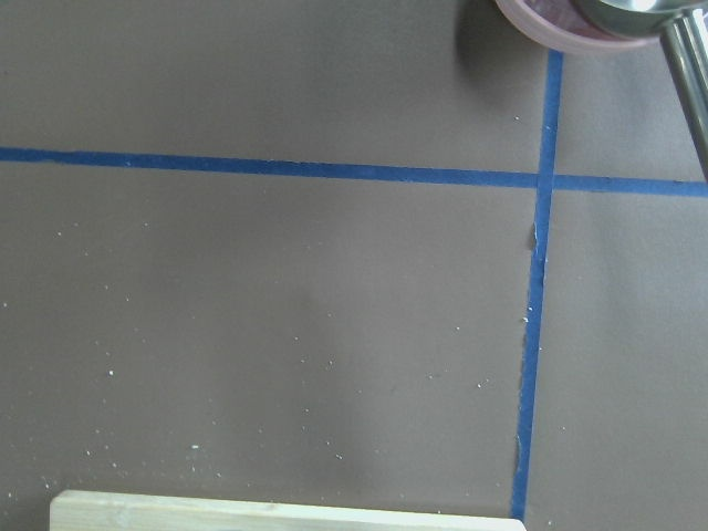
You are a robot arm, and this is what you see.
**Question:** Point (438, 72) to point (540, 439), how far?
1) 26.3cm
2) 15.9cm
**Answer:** 1

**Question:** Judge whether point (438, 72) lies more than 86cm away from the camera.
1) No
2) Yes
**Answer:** 1

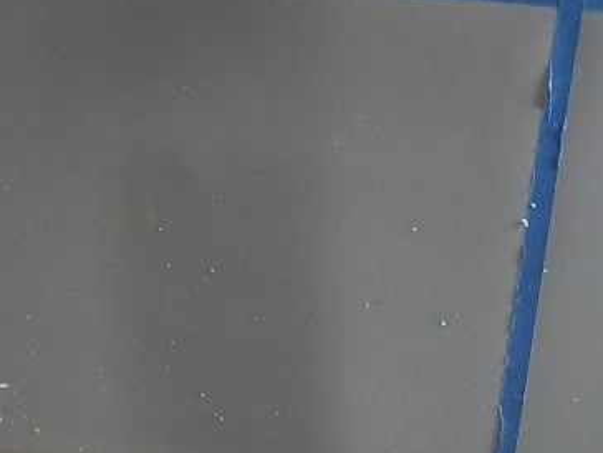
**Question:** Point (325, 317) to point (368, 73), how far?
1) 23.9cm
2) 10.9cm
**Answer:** 2

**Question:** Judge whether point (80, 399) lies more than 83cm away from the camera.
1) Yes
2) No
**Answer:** 2

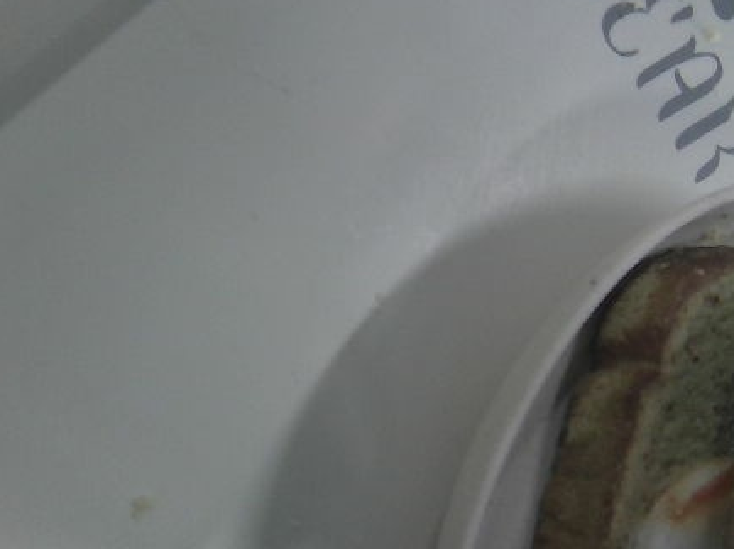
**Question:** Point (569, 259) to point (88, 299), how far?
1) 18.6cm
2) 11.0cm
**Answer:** 2

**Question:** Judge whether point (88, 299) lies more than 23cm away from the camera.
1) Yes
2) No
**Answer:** 2

